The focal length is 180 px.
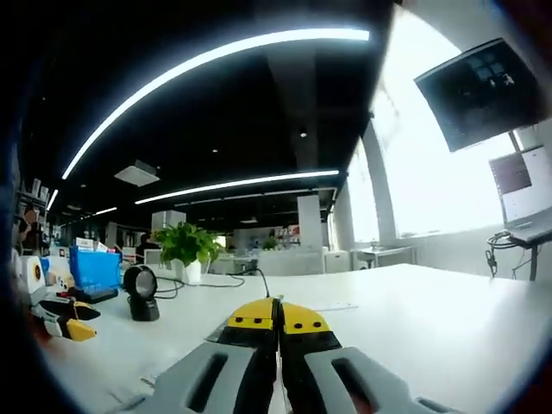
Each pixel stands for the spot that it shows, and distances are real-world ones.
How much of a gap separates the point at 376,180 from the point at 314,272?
1.942 meters

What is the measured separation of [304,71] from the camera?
1.705 meters

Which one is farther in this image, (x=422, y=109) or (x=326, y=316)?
(x=422, y=109)

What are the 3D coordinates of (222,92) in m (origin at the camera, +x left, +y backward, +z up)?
(0.840, -1.909, 1.572)

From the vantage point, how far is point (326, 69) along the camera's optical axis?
1730mm

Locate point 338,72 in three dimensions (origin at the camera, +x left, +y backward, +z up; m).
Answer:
(-0.655, -1.758, 1.801)

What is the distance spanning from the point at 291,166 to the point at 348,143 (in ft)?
4.375

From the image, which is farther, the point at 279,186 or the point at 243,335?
the point at 279,186

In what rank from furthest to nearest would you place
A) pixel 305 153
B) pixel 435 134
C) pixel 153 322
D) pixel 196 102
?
pixel 305 153, pixel 196 102, pixel 435 134, pixel 153 322

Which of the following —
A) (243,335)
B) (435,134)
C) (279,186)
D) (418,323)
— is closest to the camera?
(243,335)

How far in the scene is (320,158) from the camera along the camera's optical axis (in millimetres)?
3706

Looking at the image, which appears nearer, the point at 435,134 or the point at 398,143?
the point at 435,134

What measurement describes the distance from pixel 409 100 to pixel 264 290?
2.036 meters

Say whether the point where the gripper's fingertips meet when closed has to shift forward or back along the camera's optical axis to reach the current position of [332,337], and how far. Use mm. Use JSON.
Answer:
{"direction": "back", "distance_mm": 61}

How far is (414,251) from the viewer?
1.440m

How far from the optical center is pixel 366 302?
0.437 metres

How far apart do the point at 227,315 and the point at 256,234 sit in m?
4.485

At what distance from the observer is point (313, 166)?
3925 mm

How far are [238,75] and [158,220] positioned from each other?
15.234ft

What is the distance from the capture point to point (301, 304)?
1.624 ft

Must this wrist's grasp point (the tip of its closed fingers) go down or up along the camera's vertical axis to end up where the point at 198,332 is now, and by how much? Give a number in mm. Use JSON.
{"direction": "down", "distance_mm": 193}

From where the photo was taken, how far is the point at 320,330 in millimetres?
73

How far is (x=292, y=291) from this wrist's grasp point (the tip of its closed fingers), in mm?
583

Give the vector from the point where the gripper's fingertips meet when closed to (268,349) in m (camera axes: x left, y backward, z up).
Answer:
(0.019, 0.068, -0.001)

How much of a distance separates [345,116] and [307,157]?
124.2 cm

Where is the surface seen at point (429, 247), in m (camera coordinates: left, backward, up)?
(-1.218, -1.205, -0.294)

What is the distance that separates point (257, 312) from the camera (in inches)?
3.49
